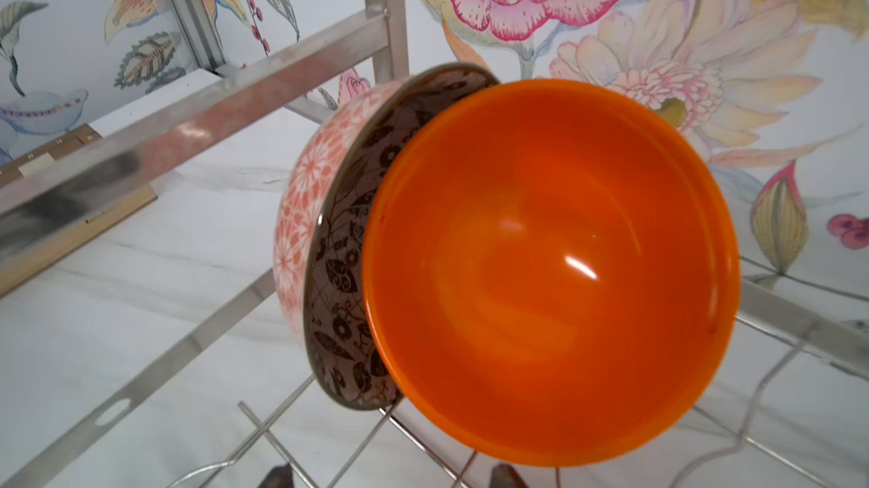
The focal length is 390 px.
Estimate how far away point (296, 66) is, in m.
0.138
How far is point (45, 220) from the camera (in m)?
0.104
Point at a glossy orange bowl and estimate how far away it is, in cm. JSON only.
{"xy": [551, 252], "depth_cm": 14.3}
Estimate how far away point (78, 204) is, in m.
0.108
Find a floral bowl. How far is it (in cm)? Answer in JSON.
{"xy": [355, 144], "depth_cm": 9.4}
